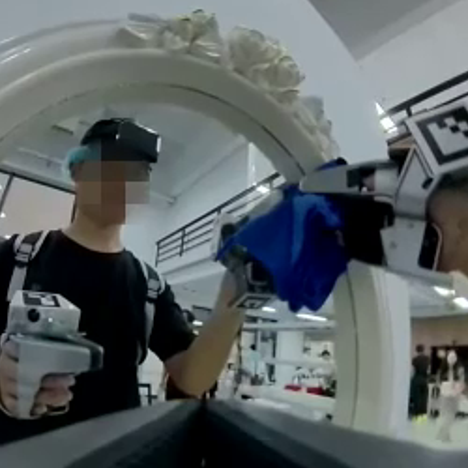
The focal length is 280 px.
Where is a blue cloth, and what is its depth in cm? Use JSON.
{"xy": [292, 238], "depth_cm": 28.0}
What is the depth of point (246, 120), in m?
0.298
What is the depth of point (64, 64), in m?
0.156
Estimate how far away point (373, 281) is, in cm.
32.2
